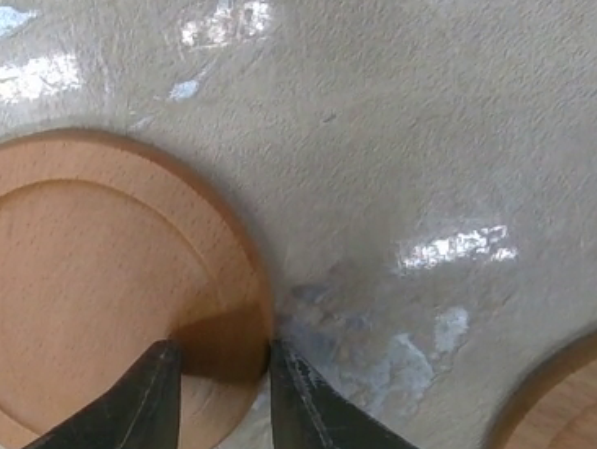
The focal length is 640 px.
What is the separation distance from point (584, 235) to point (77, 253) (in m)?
0.110

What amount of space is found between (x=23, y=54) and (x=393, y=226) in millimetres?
89

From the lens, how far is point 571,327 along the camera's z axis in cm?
14.8

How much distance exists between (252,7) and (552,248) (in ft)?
0.265

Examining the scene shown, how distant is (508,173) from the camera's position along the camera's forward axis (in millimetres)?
139

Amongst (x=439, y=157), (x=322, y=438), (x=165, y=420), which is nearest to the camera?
(x=322, y=438)

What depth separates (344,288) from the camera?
0.148 m

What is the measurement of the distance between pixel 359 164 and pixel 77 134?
0.061 meters

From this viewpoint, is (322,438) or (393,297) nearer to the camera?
(322,438)

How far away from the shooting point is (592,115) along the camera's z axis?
0.135 metres

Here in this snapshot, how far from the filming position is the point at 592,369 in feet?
0.467

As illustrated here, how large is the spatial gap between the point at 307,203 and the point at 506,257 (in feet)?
0.146

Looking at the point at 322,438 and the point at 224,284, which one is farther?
the point at 224,284

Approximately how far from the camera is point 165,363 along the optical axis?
122 mm

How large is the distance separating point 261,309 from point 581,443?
0.260 feet

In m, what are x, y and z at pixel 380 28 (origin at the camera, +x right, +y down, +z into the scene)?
(0.016, -0.038, 0.132)

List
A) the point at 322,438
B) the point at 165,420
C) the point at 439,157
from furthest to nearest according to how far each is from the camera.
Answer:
the point at 439,157 > the point at 165,420 > the point at 322,438

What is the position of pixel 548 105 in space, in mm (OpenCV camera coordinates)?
(49, -23, 135)

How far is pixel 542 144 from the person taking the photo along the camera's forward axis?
137mm

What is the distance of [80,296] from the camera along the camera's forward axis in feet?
0.474

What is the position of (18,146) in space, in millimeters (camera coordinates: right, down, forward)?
(-60, -17, 135)

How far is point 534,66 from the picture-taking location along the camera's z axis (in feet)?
0.437

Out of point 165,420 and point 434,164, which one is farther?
point 434,164
